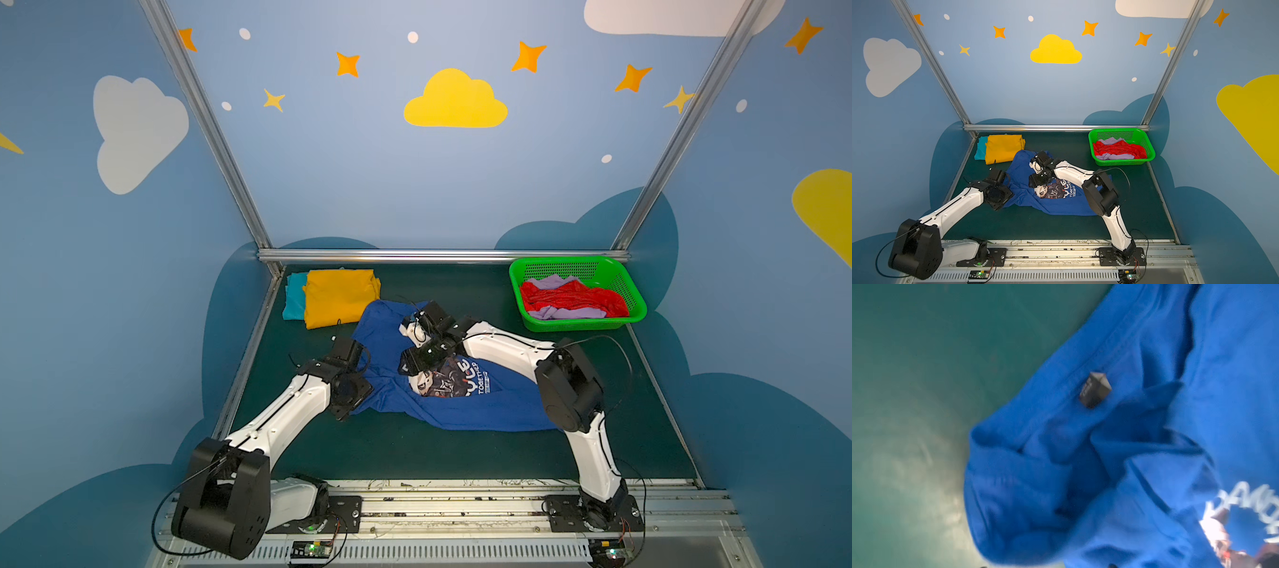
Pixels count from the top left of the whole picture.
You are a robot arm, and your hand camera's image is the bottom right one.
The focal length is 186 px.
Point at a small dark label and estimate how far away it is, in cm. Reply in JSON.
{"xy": [1095, 389], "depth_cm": 10.6}
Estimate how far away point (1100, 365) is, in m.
0.110
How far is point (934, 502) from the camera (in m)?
0.117
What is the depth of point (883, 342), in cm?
8.9
